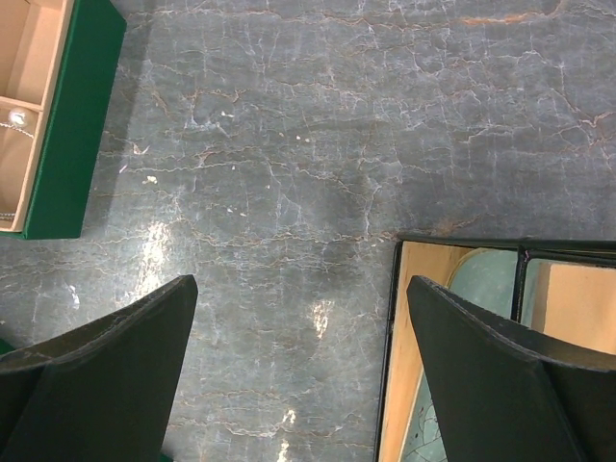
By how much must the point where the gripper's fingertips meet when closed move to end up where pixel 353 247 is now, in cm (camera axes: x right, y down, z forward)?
(3.9, -0.8, 14.6)

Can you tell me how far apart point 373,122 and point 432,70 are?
0.06m

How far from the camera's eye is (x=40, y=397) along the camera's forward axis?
0.204 feet

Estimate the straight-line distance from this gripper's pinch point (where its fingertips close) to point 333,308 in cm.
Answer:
15.2

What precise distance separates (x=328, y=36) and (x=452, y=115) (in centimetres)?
11.7

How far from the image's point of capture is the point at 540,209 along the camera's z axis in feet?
0.99

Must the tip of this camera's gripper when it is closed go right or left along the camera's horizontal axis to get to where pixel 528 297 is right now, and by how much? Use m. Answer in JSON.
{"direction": "right", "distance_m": 0.084}

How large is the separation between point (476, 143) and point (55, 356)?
0.31m

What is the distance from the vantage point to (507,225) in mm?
300

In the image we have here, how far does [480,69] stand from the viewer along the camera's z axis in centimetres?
29.9

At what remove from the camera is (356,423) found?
294mm

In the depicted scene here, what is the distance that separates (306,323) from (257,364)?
1.93 inches

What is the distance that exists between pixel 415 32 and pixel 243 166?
174 millimetres

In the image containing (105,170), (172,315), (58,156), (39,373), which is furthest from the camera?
(105,170)

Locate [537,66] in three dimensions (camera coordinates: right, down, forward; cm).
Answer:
(18.7, -13.4, 30.2)

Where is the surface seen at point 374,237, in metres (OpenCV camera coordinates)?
(0.054, 0.004, 0.295)

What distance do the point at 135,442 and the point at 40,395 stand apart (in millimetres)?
44

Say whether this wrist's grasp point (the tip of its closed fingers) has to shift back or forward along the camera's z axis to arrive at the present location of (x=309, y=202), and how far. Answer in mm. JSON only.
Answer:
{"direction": "forward", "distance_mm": 144}

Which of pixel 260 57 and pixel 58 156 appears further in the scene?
pixel 260 57

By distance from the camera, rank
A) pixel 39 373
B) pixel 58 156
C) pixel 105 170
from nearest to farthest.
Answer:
pixel 39 373
pixel 58 156
pixel 105 170

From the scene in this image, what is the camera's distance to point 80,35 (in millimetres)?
237

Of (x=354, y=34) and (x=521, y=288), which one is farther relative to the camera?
(x=354, y=34)

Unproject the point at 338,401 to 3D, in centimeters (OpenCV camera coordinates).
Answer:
(2.5, 13.3, 29.3)

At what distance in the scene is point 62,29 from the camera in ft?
0.74

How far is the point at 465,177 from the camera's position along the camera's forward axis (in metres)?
0.30

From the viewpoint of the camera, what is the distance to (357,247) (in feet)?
0.97
